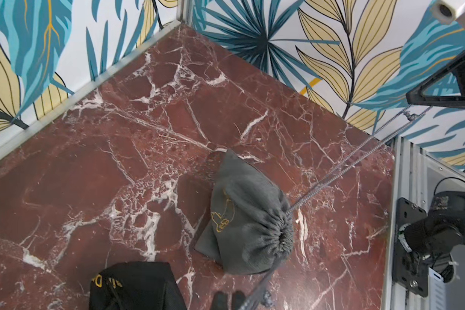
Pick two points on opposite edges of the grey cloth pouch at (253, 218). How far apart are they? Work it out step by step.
True size: about 14.5 cm
Opposite edges: (210, 205), (293, 230)
Apparent size = sqrt((293 - 210)^2 + (230 - 205)^2) = 87 px
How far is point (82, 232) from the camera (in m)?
0.41
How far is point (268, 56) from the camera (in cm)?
77.1
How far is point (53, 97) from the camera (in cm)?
51.0
